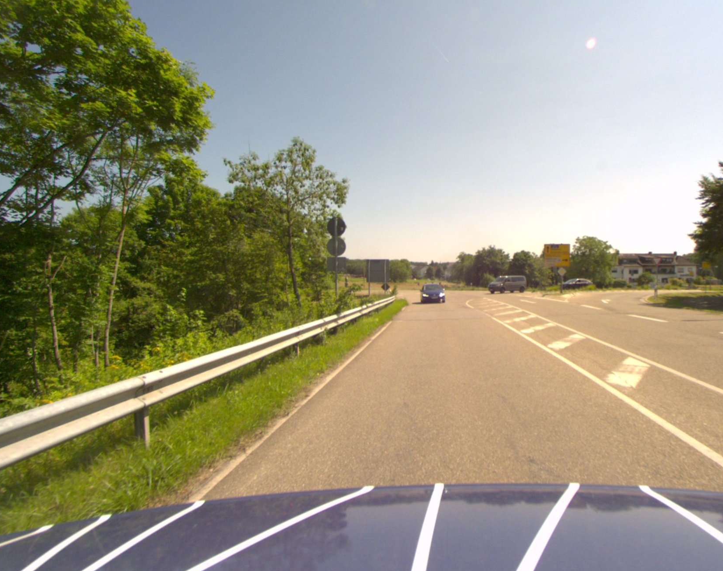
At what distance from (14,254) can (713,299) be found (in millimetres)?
40886

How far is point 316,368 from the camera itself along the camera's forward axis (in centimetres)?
751

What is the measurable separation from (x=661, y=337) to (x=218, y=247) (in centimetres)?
1779

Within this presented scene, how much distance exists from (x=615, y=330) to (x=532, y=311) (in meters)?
7.47

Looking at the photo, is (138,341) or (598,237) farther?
(598,237)

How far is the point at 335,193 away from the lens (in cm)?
2076

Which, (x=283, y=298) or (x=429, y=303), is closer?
(x=283, y=298)

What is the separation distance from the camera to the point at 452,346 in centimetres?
993

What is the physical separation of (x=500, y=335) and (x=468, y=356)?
361 cm

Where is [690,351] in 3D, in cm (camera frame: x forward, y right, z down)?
(740, 711, 143)

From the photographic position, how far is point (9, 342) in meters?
10.8

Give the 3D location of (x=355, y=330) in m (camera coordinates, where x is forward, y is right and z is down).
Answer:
(12.75, -0.05, 1.41)

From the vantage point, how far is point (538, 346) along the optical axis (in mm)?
9151

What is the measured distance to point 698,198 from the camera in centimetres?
2335

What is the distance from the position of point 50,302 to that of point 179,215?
85.3 ft

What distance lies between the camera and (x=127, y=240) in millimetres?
32756

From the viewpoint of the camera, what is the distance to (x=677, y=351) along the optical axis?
24.4 ft

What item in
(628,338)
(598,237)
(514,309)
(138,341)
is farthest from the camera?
(598,237)

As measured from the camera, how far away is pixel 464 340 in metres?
10.8

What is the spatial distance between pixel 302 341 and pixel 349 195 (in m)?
13.9

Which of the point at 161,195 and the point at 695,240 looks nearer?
the point at 695,240

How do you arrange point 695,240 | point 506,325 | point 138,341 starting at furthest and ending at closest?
point 138,341 > point 695,240 > point 506,325

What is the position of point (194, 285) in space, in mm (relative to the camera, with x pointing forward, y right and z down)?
(21389, -7700, 8)
